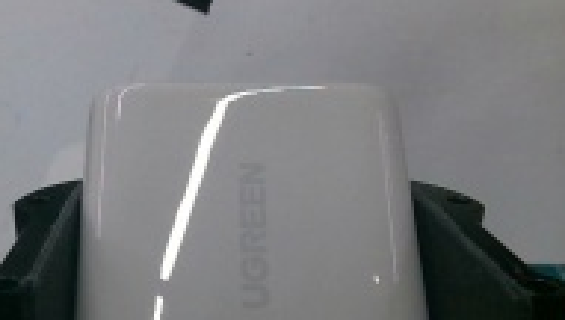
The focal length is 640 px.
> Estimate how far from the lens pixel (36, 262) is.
7.4 cm
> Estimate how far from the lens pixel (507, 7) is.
34.0 cm
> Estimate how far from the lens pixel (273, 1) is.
39.1 cm
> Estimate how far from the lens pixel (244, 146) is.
10.0 cm
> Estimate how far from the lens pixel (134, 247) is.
9.1 cm
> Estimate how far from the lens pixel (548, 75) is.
30.0 cm
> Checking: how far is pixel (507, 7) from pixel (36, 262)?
31.1 cm
